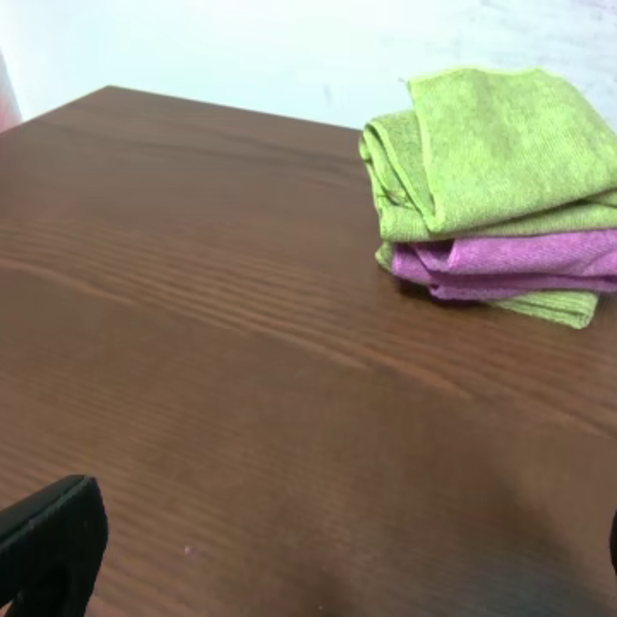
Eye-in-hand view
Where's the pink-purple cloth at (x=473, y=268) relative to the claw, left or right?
right
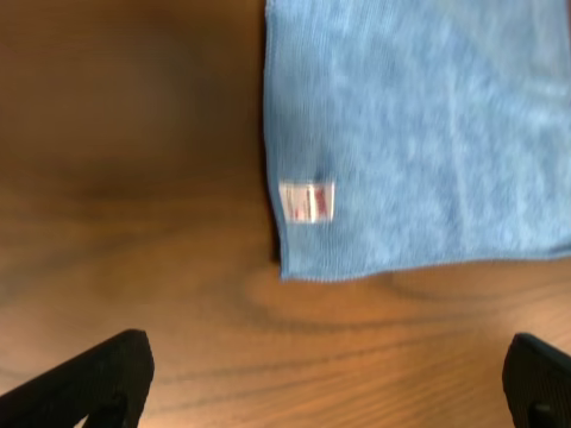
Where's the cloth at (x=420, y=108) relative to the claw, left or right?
right
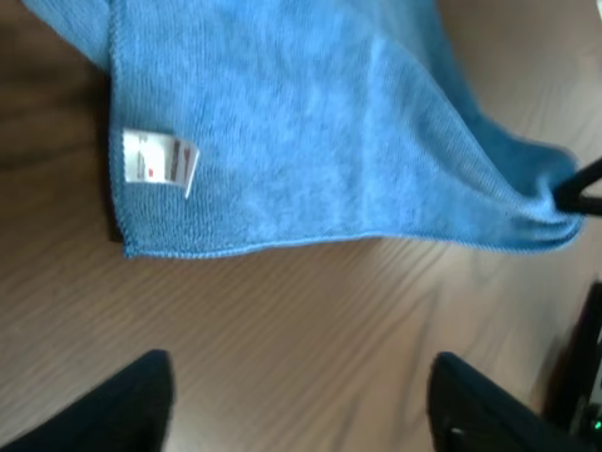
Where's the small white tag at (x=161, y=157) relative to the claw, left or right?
left
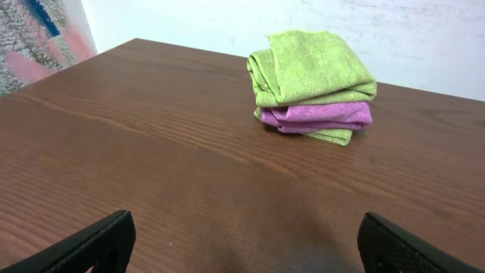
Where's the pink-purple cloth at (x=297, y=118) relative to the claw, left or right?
right
